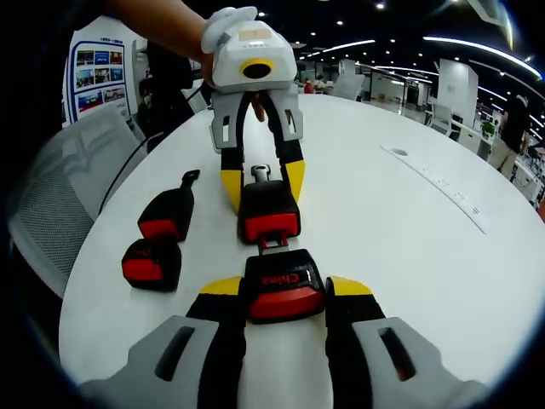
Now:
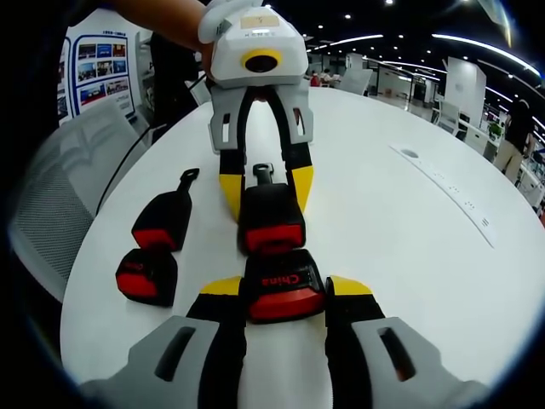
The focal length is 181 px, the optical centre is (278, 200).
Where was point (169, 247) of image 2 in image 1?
[174, 237]
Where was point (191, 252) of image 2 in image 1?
[193, 245]
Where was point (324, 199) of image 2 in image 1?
[318, 194]
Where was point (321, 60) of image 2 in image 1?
[314, 67]
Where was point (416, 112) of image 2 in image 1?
[410, 116]
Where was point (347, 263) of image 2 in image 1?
[341, 247]
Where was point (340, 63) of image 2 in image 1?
[333, 69]
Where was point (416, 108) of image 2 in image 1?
[410, 112]
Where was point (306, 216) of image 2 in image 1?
[301, 206]
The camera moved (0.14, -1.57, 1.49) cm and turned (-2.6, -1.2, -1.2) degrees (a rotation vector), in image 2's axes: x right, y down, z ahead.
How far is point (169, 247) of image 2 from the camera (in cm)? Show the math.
Same point in image 1: (174, 237)
Lens distortion: too large to triangulate
Depth by eye ≈ 13.7 cm
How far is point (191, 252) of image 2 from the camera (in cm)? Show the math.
Same point in image 1: (193, 245)
Lens distortion: too large to triangulate
Depth by eye ≈ 14.7 cm
